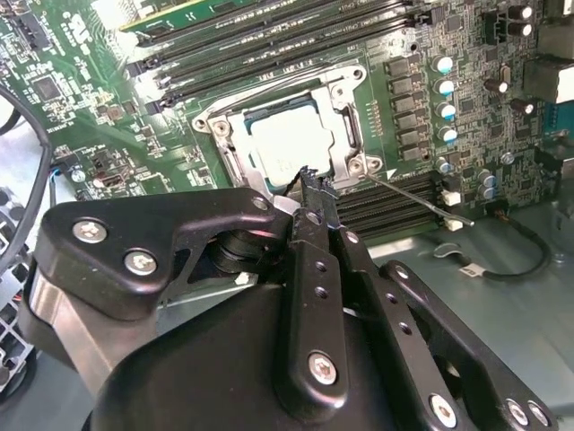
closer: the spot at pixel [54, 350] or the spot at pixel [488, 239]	The spot at pixel [54, 350].
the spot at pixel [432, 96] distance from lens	203 mm.
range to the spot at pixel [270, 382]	63 mm.
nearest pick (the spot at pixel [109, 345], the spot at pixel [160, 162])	The spot at pixel [109, 345].
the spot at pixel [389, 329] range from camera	80 mm.
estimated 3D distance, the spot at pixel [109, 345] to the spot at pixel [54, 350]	24 mm.
